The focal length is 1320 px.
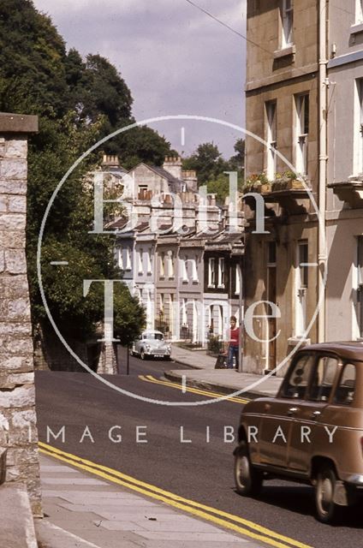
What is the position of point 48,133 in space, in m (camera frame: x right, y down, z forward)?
(-6.01, -6.36, 59.47)

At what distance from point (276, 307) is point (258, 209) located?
305 centimetres

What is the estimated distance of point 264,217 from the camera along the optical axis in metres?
39.6

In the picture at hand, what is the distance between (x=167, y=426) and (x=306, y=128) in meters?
16.2

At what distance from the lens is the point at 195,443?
20.7 m

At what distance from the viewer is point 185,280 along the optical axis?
262 feet

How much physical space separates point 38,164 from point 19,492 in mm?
45401

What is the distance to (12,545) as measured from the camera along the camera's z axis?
8.68m

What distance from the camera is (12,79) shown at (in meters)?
56.0

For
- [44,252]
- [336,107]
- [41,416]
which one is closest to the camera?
[41,416]

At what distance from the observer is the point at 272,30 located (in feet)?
129

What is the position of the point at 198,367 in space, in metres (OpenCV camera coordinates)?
(0.76, 4.28, 60.09)

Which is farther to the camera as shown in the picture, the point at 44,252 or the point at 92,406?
the point at 44,252

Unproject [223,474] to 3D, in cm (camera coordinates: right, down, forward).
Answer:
(54, 263, 1727)

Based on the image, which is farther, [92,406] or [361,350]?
[92,406]

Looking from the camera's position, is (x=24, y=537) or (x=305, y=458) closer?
(x=24, y=537)

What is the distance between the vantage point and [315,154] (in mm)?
36250

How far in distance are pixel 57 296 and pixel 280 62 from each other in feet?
58.9

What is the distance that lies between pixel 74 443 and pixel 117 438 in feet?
3.40

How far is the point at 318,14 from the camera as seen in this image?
3625 centimetres

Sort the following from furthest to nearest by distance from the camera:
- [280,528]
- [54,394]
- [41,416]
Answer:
[54,394]
[41,416]
[280,528]

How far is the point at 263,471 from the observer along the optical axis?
49.5 feet

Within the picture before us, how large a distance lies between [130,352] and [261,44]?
3961cm
